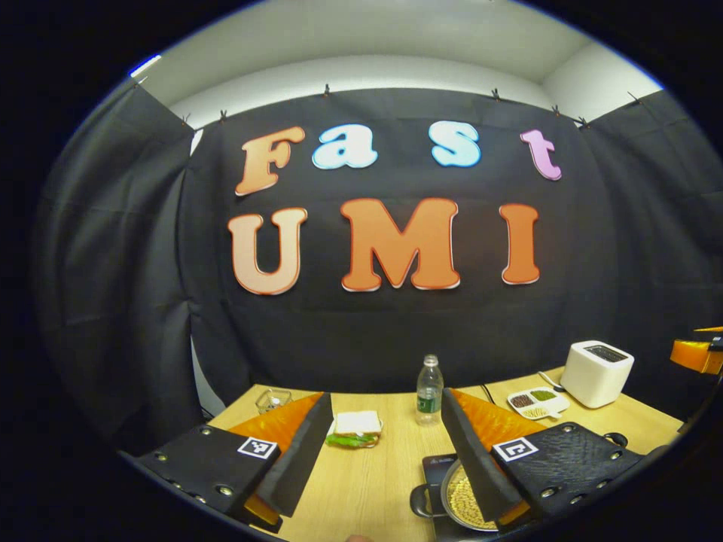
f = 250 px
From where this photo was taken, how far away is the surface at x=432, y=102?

69.7 cm

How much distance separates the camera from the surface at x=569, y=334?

60.2 cm

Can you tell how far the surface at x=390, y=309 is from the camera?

74.8 cm

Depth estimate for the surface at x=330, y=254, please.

77.0 cm

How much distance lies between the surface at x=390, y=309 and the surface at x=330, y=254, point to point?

27.9 cm

